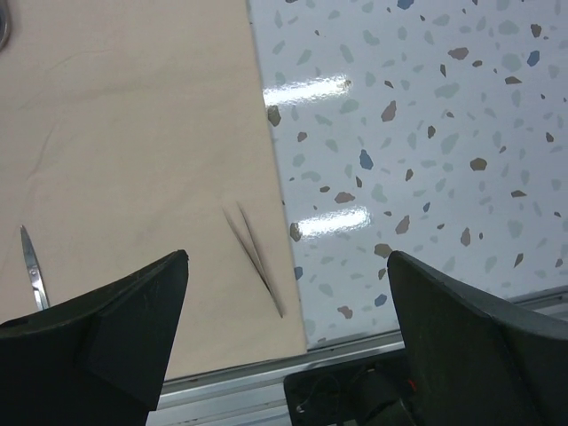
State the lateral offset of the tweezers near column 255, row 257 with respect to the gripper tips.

Left: 1.4 in.

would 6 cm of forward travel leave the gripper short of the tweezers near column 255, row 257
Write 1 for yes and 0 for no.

1

